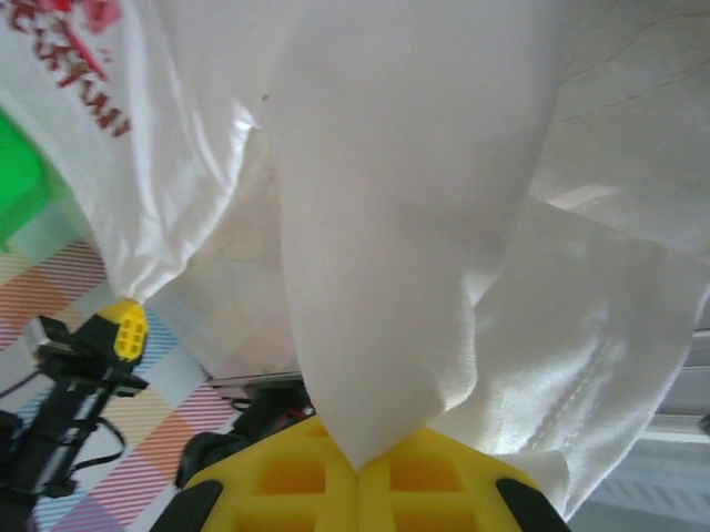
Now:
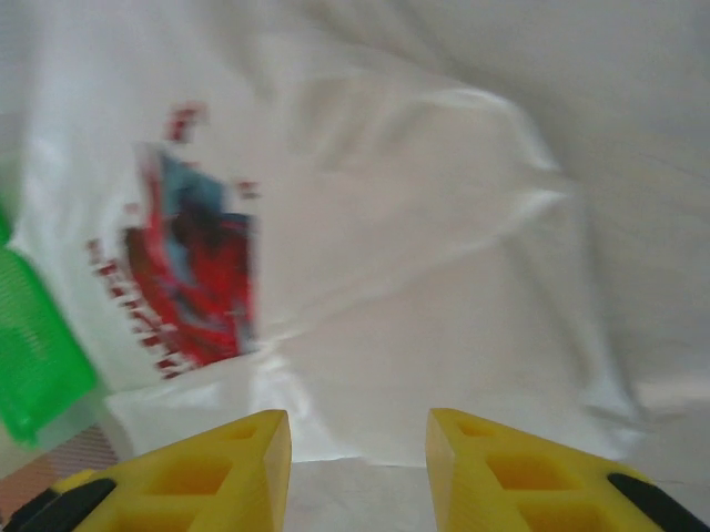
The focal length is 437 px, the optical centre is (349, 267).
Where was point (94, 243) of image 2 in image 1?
out of view
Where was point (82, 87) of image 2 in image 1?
out of view
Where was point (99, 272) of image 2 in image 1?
out of view
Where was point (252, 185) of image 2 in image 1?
out of view
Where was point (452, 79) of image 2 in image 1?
out of view
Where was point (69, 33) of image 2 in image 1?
out of view
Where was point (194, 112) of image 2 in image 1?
out of view
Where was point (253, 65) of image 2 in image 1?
out of view
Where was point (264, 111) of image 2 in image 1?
out of view
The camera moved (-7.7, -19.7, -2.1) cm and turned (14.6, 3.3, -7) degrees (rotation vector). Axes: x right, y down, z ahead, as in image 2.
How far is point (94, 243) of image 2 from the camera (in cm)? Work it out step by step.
Match in image 1: out of view, so can't triangulate
Depth ~ 40.6 cm
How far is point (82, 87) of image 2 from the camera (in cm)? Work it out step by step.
Match in image 1: out of view, so can't triangulate
Depth ~ 30.8 cm
